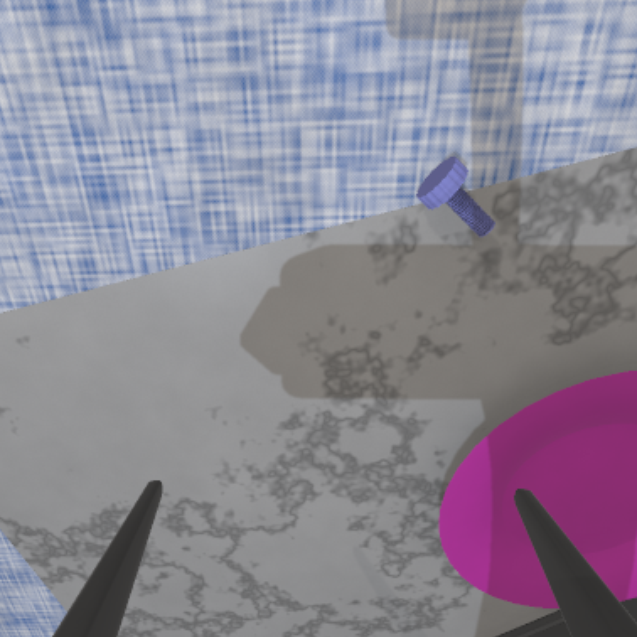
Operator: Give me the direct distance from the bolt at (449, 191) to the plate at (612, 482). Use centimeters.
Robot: Estimated: 19.6 cm.
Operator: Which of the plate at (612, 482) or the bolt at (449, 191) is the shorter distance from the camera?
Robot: The nearer one is the bolt.
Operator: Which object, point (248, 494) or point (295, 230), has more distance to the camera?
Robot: Point (248, 494) sits farther back.
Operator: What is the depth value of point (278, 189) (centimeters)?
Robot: Roughly 19.9 cm.
